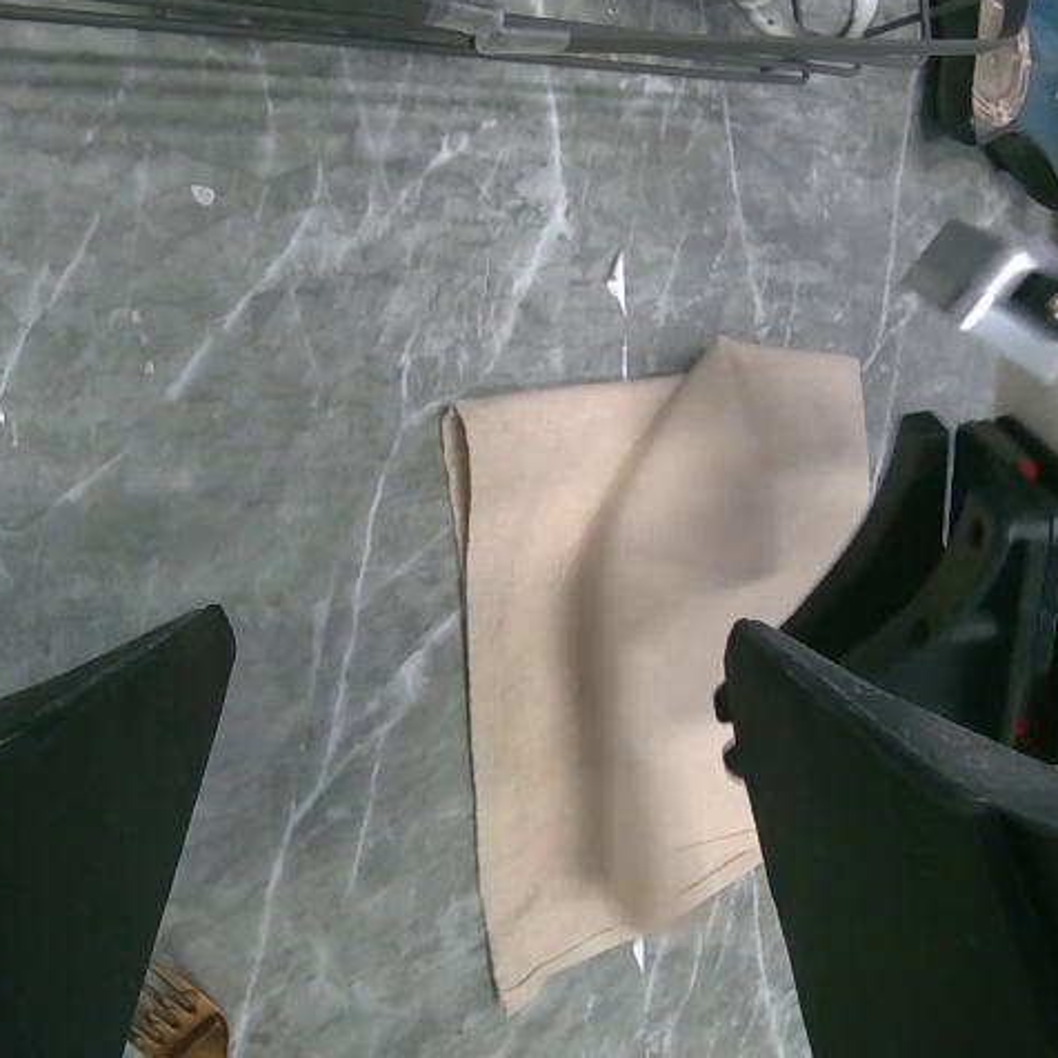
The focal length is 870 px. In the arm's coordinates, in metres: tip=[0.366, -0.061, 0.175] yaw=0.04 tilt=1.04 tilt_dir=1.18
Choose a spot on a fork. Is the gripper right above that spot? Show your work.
Fork: at (178, 1023)
Going straight down, the gripper lands at: (204, 587)
Error right in the picture: about -0.006 m
Error up in the picture: about -0.142 m
Picture right, in the arm's axes = (cos(yaw), sin(yaw)) = (cos(0.04), sin(0.04)) = (0.999, 0.040)
Picture up, in the arm's axes = (-sin(yaw), cos(yaw)) = (-0.040, 0.999)
Move = error right * picture right + error up * picture up = -0.006 * (0.999, 0.040) + (-0.142) * (-0.040, 0.999) = (0.000, -0.142) m
Goal = tip + move = (0.366, -0.061) + (0.000, -0.142) = (0.366, -0.203) m
Distance to move = sqrt(0.000^2 + (-0.142)^2) = 0.142 m
Lined up (within 0.02 m)? 0.142 >= 0.02, so no
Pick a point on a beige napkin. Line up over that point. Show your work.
Beige napkin: at (641, 514)
Going straight down, the gripper lands at: (204, 587)
Error right in the picture: about 0.191 m
Error up in the picture: about 0.029 m
Picture right, in the arm's axes = (cos(yaw), sin(yaw)) = (cos(0.04), sin(0.04)) = (0.999, 0.040)
Picture up, in the arm's axes = (-sin(yaw), cos(yaw)) = (-0.040, 0.999)
Move = error right * picture right + error up * picture up = 0.191 * (0.999, 0.040) + 0.029 * (-0.040, 0.999) = (0.190, 0.037) m
Goal = tip + move = (0.366, -0.061) + (0.190, 0.037) = (0.556, -0.024) m
Distance to move = sqrt(0.190^2 + 0.037^2) = 0.194 m
Lined up before the move (within 0.02 m)? 0.194 >= 0.02, so no
